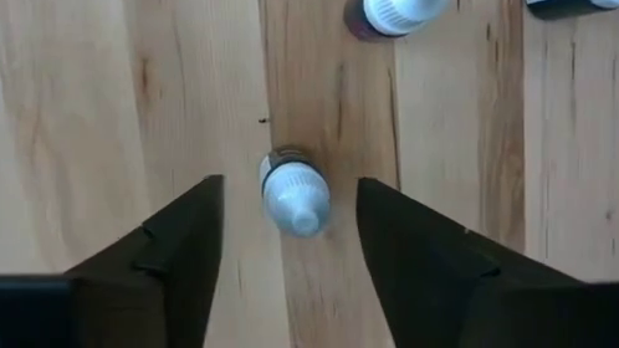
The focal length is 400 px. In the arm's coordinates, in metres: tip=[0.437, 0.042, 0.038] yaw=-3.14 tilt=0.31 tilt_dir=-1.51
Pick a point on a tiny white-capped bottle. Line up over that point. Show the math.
Tiny white-capped bottle: pixel (296, 193)
Going straight down, the gripper lands at: (298, 197)
Error right in the picture: about -0.001 m
Error up in the picture: about 0.003 m
Picture right, in the arm's axes = (cos(yaw), sin(yaw)) = (cos(-3.14), sin(-3.14)) = (-1.000, -0.002)
Picture up, in the arm's axes = (-sin(yaw), cos(yaw)) = (0.002, -1.000)
Move = error right * picture right + error up * picture up = -0.001 * (-1.000, -0.002) + 0.003 * (0.002, -1.000) = (0.001, -0.003) m
New position = tip + move = (0.437, 0.042) + (0.001, -0.003) = (0.438, 0.039) m
Distance to move = sqrt(0.001^2 + (-0.003)^2) = 0.003 m
Already lined up (within 0.02 m)? 0.003 < 0.02, so yes
